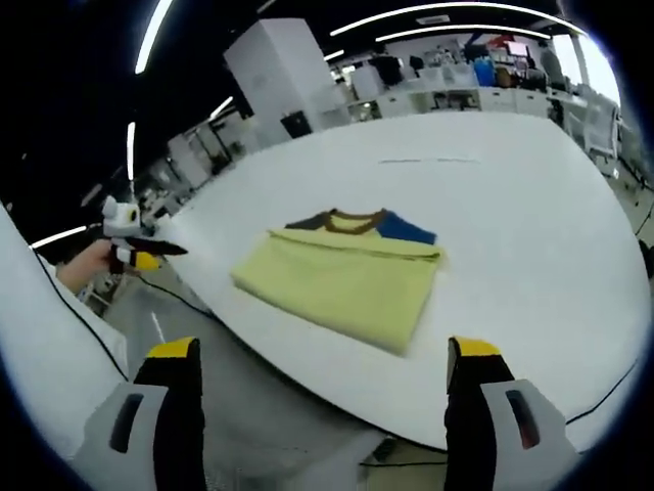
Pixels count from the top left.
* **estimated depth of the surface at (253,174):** 112.8 cm
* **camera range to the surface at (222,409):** 22.3 cm
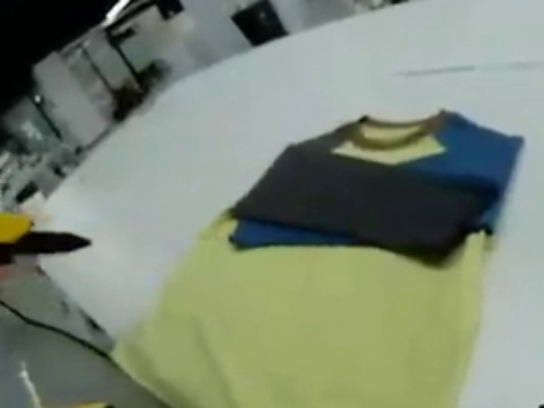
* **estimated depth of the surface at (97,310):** 51.9 cm
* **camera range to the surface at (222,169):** 66.3 cm
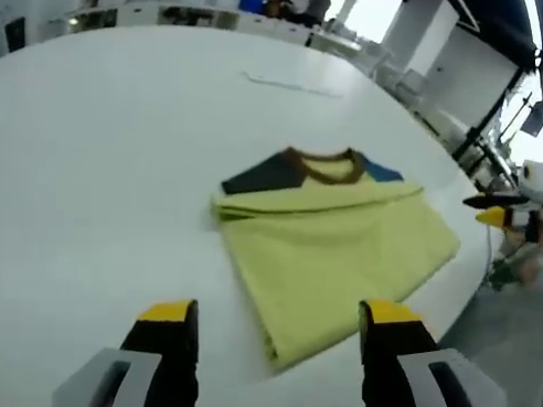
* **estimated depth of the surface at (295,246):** 22.2 cm
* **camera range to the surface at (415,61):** 302.5 cm
